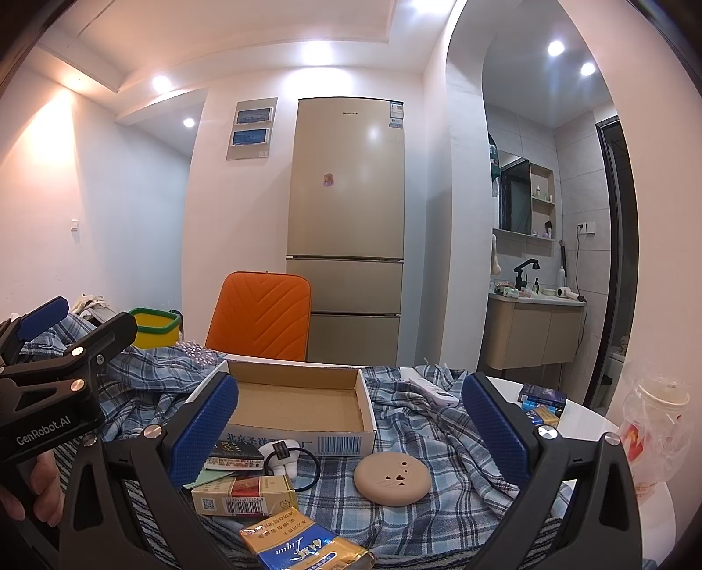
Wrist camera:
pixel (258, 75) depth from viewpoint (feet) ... 4.8
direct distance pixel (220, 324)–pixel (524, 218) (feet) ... 6.3
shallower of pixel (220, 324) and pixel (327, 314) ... pixel (220, 324)
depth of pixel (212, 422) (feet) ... 0.3
